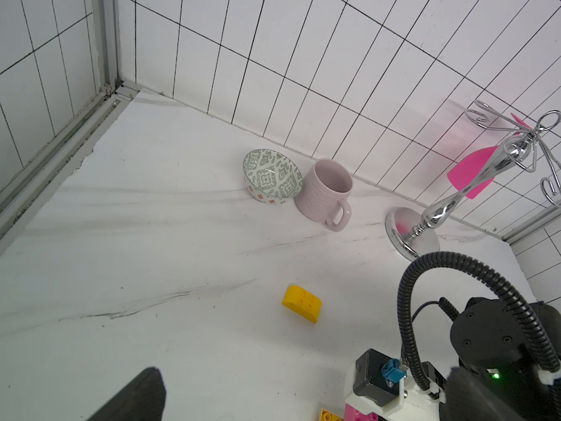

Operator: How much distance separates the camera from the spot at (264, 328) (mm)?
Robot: Estimated at 404 mm.
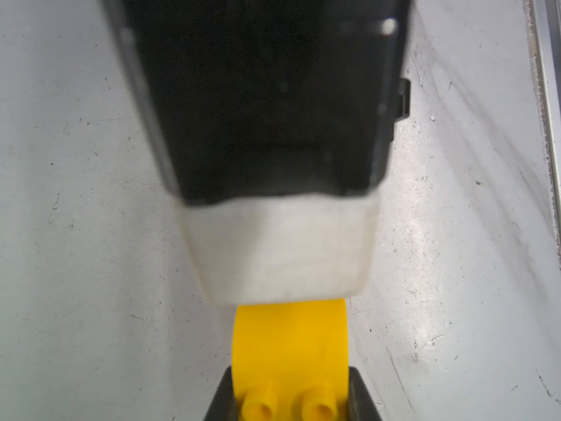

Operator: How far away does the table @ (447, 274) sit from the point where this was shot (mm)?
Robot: The table @ (447, 274) sits about 180 mm away.
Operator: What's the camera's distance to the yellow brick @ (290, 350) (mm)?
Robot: Roughly 74 mm from the viewpoint.
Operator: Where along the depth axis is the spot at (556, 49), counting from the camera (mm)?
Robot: 192 mm or so.
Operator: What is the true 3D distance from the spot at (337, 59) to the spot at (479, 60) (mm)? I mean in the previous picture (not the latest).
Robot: I'd say 271 mm.
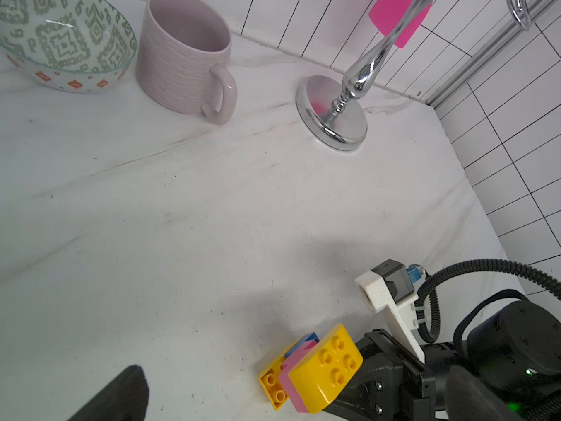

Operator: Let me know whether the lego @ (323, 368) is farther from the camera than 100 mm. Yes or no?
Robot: yes
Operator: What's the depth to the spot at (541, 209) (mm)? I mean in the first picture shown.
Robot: It's about 747 mm away.
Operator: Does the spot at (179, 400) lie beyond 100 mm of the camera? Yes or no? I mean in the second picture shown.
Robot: yes
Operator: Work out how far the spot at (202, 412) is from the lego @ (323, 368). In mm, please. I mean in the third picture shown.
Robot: Straight line: 115 mm.
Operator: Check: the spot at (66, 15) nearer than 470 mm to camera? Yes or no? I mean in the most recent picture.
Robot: yes
